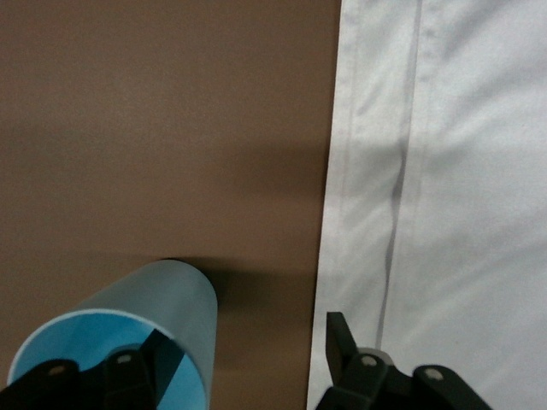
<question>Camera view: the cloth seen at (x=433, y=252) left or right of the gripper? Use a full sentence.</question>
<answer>Relative to my fingers, the cloth seen at (x=433, y=252) is on my right.</answer>
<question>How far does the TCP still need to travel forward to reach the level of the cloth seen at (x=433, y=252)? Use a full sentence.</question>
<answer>The axial distance from the jaws to the cloth seen at (x=433, y=252) is 3.8 cm.</answer>
